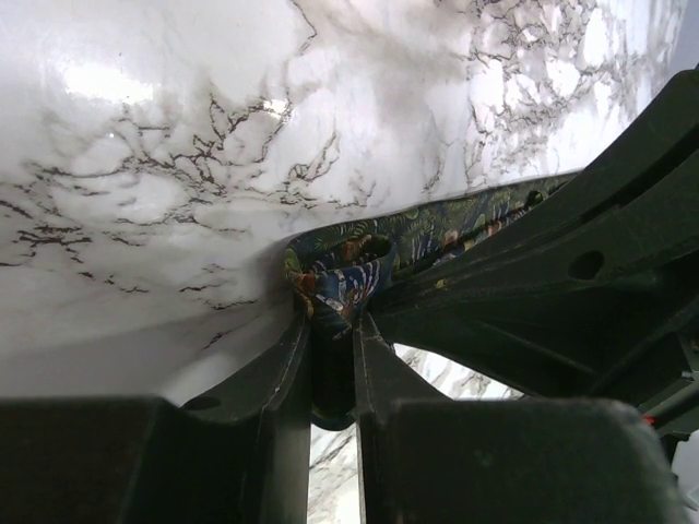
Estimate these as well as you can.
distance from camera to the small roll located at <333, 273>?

about 12.4 centimetres

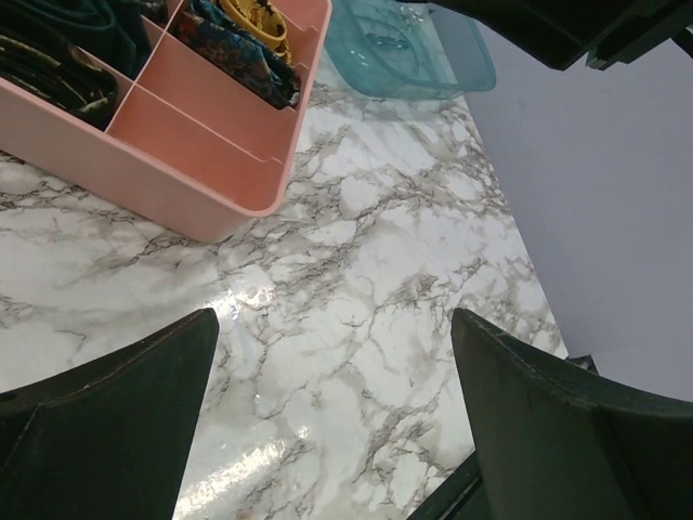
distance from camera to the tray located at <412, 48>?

about 71.8 centimetres

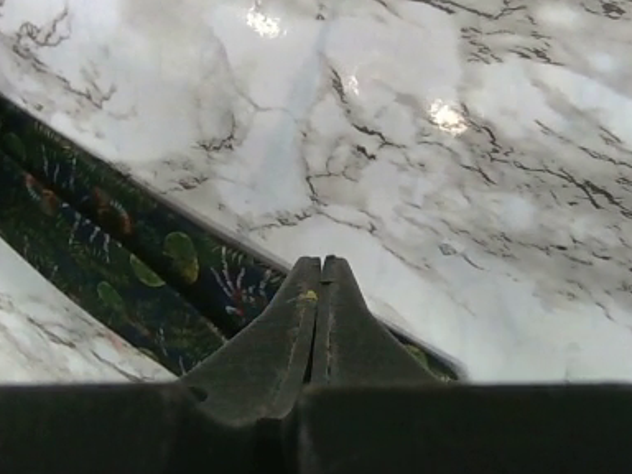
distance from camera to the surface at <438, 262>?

about 19.2 centimetres

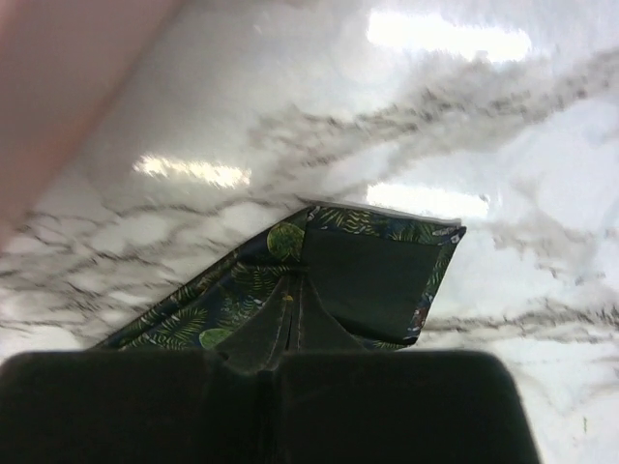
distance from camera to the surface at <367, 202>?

about 13.7 centimetres

